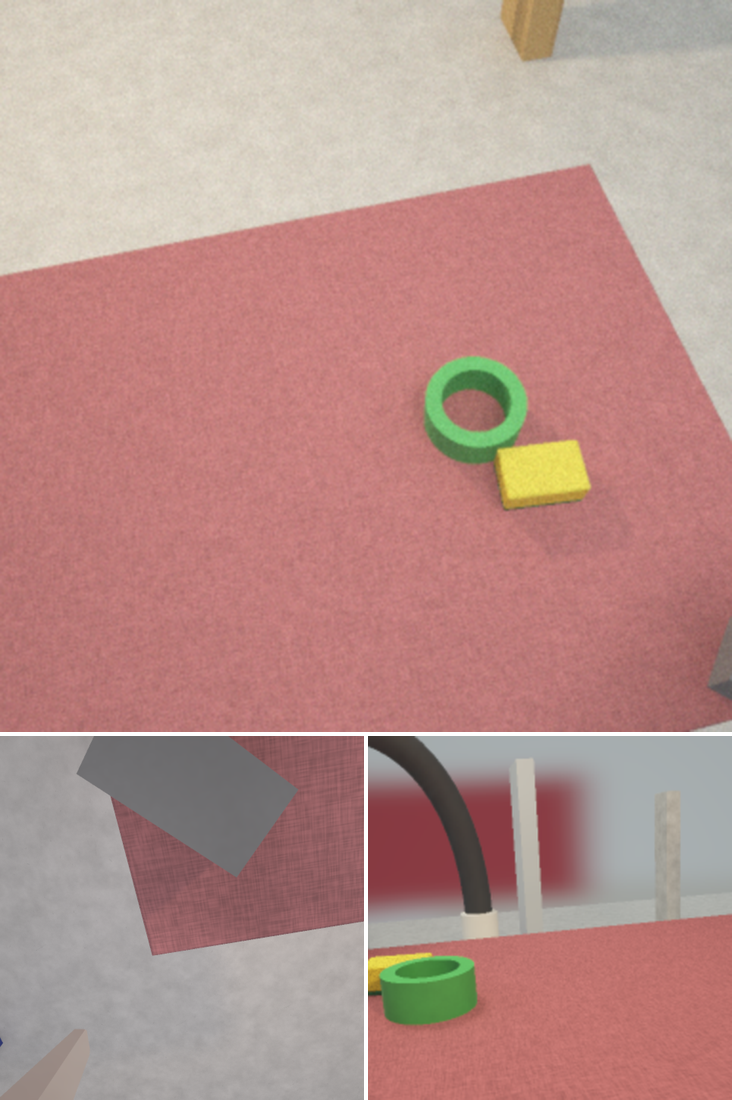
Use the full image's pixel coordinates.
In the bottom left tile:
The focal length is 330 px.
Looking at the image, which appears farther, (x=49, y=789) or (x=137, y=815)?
(x=49, y=789)

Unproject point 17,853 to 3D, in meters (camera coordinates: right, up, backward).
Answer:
(-0.413, 0.162, -0.859)

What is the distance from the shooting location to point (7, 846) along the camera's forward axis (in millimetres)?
852

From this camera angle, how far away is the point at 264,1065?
1099 mm

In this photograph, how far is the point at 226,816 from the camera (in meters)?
0.128

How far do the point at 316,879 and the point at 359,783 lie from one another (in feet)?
0.185

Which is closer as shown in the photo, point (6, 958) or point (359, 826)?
point (359, 826)

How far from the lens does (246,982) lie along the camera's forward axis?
3.206ft

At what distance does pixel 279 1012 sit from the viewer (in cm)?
101.4

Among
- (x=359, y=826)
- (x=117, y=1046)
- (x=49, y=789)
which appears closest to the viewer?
(x=359, y=826)

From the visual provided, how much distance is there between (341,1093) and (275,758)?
4.319 feet

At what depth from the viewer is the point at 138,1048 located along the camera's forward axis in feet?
3.566

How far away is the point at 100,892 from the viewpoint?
0.888 meters

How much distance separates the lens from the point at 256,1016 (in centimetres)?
102.2

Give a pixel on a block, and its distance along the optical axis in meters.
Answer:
(192, 790), 0.126 meters

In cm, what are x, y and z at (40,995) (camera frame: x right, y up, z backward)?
(-42.5, -23.2, -102.0)

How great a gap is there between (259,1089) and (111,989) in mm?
639

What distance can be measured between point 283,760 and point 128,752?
0.089 m
